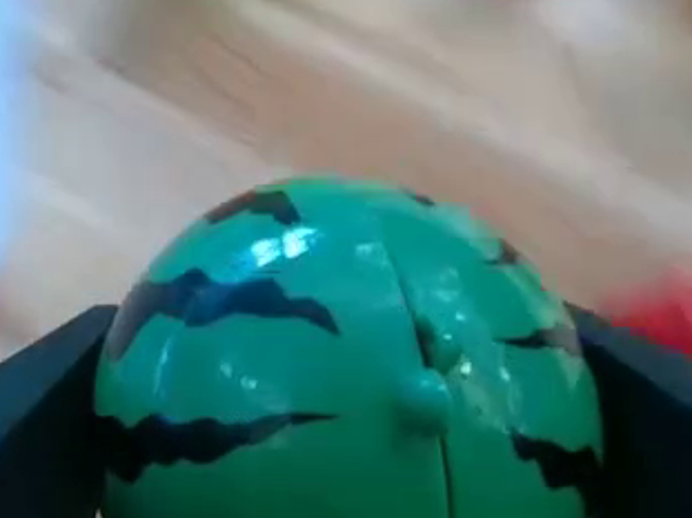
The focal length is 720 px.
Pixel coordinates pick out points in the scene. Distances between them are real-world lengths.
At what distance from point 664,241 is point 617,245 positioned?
0.039 feet

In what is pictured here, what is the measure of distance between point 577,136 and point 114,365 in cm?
16.3

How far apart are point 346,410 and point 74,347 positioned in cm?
3.7

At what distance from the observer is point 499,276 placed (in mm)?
80

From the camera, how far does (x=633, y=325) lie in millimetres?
185

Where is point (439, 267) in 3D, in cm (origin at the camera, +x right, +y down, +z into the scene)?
(0.9, 0.1, 7.6)

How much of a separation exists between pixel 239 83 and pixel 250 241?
148 mm

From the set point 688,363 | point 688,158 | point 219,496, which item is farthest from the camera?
point 688,158

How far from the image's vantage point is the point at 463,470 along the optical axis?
0.230ft

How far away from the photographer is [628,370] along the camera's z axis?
0.087 meters

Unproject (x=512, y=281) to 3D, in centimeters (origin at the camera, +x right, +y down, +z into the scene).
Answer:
(1.8, 0.2, 8.1)

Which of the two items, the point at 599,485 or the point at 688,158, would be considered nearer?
the point at 599,485

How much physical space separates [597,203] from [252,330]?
0.505 feet

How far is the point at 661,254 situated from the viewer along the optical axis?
0.199 m

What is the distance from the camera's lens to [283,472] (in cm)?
6.8

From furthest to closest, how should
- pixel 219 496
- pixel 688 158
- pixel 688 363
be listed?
pixel 688 158 > pixel 688 363 > pixel 219 496

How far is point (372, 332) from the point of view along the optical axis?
0.071 meters

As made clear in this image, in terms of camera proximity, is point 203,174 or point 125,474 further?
point 203,174

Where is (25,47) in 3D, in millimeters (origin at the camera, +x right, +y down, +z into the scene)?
(-103, -68, 219)

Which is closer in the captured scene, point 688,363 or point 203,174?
point 688,363

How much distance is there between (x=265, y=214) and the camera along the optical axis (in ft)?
0.260

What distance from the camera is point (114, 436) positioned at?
75 mm
